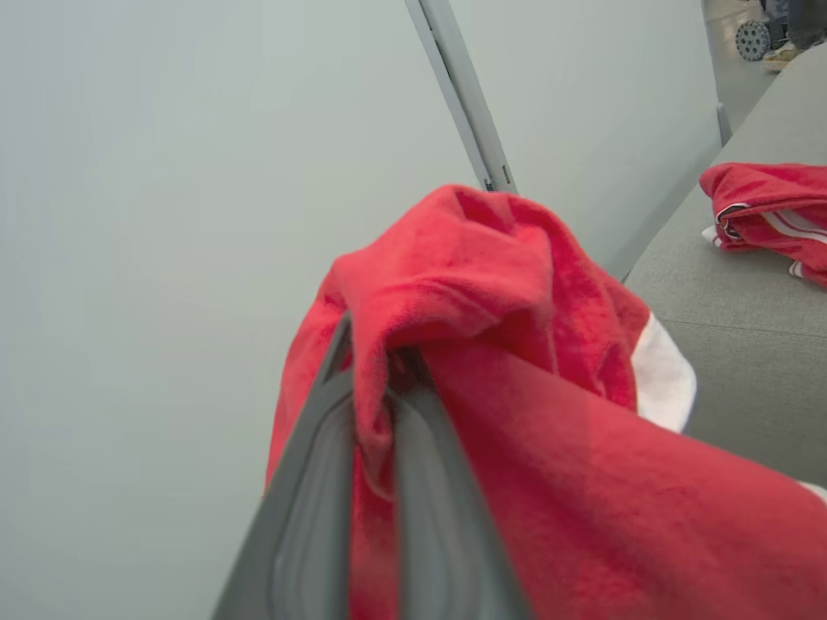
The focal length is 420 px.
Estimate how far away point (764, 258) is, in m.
0.458
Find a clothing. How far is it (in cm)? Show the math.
Location: (794, 209)
Opposite edges: (789, 270), (822, 166)
Apparent size = √((822 - 789)² + (270 - 166)²) = 109 px
Physical size ≈ 11.1 cm
Depth = focal length · physical size / apparent size = 420 · 11.1 / 109 = 42.8 cm
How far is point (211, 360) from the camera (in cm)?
51.4
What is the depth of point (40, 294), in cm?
41.1
